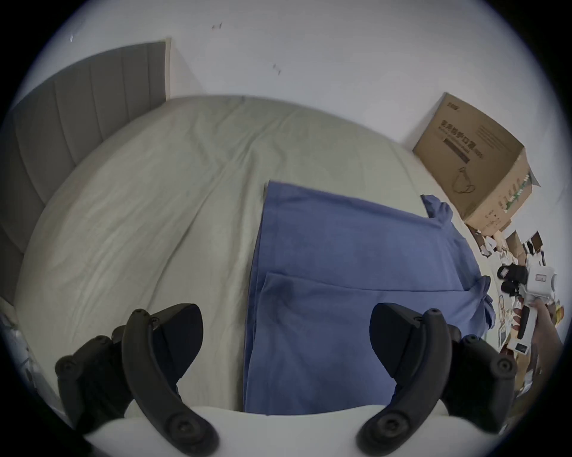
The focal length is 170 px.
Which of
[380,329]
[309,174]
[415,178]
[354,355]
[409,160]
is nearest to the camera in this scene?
[380,329]

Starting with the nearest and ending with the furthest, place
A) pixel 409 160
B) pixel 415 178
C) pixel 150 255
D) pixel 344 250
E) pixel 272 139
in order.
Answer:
pixel 150 255
pixel 344 250
pixel 272 139
pixel 415 178
pixel 409 160

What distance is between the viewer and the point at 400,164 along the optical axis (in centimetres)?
53.9

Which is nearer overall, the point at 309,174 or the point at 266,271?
the point at 266,271

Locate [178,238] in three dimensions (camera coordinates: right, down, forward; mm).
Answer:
(-140, 12, 191)

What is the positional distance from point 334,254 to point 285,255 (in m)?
0.068

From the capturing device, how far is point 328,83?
0.606 metres

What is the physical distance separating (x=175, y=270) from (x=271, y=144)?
0.333 m

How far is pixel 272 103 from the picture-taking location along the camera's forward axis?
62.7 centimetres

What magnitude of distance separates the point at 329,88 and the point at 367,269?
86.0cm

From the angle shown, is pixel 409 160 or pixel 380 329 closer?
pixel 380 329

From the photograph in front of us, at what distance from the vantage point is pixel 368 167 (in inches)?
16.35

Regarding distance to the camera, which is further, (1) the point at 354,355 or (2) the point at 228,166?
(2) the point at 228,166

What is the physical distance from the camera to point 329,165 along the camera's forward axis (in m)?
0.365

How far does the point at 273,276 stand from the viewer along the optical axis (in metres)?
0.188

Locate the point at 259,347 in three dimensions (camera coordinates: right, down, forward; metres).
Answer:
(-0.027, 0.117, 0.141)

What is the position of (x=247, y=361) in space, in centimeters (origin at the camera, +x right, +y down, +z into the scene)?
(-3.8, 12.9, 13.0)

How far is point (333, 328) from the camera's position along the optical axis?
0.165 meters

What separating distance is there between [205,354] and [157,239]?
154 mm

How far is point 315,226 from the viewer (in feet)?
0.798

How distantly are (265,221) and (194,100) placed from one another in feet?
2.507

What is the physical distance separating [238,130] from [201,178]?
221mm

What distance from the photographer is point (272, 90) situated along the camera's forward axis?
654mm
